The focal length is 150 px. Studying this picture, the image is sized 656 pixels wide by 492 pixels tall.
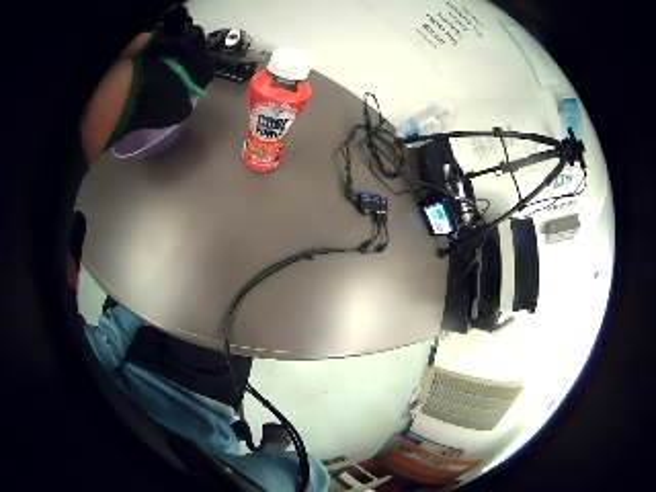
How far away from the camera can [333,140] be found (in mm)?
319

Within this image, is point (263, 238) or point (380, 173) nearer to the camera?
point (263, 238)

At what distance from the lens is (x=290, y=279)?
0.234 meters

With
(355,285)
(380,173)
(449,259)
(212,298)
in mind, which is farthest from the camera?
(449,259)

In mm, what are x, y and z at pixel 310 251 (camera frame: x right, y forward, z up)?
(-37, 253, -23)

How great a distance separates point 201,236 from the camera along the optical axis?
176 millimetres

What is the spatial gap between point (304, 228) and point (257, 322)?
16.8 centimetres

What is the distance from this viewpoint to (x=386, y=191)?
0.385m

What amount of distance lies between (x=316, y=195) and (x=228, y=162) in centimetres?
16.4

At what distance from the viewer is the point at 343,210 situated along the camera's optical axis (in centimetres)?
30.3

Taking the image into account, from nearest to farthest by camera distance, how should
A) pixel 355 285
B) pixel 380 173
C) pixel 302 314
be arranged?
pixel 302 314 → pixel 355 285 → pixel 380 173

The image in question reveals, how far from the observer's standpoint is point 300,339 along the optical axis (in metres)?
0.224

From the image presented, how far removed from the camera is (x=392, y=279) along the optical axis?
0.346 metres

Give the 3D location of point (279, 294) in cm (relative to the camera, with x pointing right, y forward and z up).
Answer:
(-8.2, 22.2, -8.8)

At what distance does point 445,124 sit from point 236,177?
651 mm

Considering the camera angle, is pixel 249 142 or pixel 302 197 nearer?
pixel 249 142

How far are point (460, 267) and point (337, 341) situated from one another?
2.257 feet

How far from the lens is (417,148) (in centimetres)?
53.7

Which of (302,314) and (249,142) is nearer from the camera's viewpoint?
(249,142)

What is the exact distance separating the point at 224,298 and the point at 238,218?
11.8cm

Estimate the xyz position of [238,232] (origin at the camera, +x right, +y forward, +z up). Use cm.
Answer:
(-13.8, 20.5, 0.6)

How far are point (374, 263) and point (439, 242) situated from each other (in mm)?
355

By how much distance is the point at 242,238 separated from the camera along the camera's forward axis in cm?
20.7
